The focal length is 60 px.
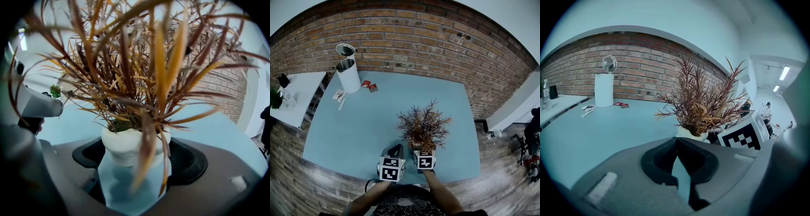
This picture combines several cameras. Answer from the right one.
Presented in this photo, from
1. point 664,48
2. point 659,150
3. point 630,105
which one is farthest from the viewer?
point 664,48

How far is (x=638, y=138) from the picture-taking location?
0.636 feet

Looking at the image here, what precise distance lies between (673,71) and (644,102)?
0.43 m

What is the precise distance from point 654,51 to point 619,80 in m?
0.43

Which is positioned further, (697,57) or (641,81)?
(697,57)

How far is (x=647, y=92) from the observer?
0.59 m

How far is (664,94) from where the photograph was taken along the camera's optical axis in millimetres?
672

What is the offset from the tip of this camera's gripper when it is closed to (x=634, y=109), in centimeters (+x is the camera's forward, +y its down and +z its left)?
(28.3, -4.0, 29.2)

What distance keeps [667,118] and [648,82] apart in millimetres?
418

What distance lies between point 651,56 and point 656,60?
0.06m

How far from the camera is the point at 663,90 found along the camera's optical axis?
0.65m

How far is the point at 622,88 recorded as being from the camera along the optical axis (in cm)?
48.8

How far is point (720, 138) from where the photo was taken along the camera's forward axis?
96mm

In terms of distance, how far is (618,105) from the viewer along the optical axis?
0.37 meters

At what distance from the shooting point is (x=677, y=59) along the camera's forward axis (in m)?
0.58

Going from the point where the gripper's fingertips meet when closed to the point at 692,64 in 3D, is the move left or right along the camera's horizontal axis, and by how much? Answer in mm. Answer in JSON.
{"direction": "right", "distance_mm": 185}

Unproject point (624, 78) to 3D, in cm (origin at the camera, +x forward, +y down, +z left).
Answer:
(46.4, -26.8, 47.7)

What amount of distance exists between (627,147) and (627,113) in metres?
0.23

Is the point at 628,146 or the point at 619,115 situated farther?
the point at 619,115

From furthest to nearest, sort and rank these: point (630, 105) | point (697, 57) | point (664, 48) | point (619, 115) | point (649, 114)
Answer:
point (697, 57) → point (664, 48) → point (630, 105) → point (649, 114) → point (619, 115)

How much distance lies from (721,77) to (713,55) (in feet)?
1.64

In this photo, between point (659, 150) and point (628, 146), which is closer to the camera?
point (659, 150)

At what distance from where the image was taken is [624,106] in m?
0.38

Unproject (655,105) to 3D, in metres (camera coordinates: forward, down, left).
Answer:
(0.542, -0.013, 0.174)

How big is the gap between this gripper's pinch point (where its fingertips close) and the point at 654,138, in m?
0.15

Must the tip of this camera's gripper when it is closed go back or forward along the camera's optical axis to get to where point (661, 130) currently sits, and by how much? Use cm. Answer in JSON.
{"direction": "forward", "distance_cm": 15.7}

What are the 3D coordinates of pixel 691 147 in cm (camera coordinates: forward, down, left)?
(7.4, 5.2, -2.0)
